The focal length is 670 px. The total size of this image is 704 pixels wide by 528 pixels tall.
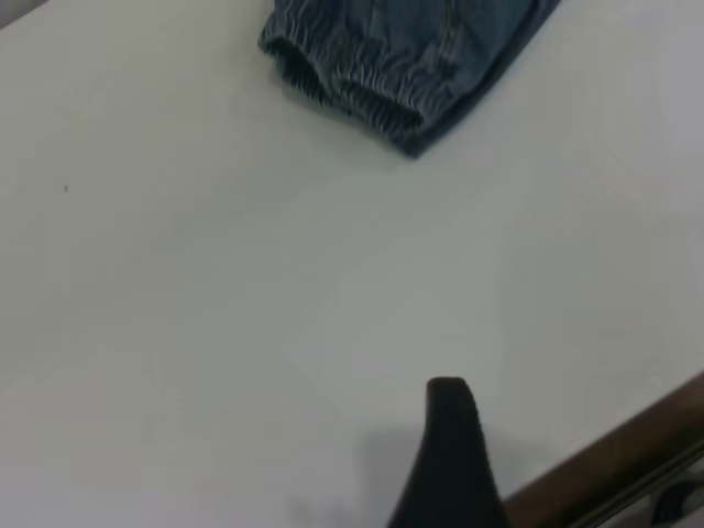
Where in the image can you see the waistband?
(352, 77)

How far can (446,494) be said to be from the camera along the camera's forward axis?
0.288 ft
